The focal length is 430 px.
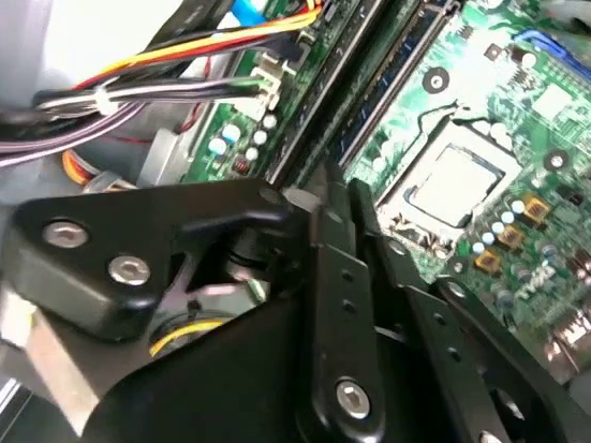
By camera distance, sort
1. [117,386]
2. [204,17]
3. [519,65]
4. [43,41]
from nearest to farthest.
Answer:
[117,386]
[204,17]
[519,65]
[43,41]

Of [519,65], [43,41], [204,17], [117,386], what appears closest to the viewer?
[117,386]

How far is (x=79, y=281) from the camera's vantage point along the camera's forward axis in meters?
0.068

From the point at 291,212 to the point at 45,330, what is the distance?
2.52 inches

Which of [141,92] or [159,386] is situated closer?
[159,386]

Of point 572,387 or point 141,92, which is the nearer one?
point 141,92

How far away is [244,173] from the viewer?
8.16 inches

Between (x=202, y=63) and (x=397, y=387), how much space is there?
0.167 m

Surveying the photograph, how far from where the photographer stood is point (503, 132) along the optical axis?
0.640ft

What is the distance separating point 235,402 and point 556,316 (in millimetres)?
256

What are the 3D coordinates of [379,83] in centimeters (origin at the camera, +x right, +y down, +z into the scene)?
(3.7, -6.1, 18.5)

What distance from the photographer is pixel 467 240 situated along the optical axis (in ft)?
0.745

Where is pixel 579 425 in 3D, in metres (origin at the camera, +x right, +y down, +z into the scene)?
(0.060, 0.043, 0.087)

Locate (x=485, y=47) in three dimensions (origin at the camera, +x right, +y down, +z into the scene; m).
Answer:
(0.082, -0.075, 0.180)

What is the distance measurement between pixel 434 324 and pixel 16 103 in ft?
0.756

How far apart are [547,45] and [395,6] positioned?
0.062 metres

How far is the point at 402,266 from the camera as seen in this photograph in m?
0.120

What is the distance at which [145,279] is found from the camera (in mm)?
73

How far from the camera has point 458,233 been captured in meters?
0.222

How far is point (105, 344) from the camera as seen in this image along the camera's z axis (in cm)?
7.2

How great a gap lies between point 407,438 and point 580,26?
14.7 cm

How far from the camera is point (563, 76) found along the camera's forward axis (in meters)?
0.184

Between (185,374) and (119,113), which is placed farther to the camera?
(119,113)
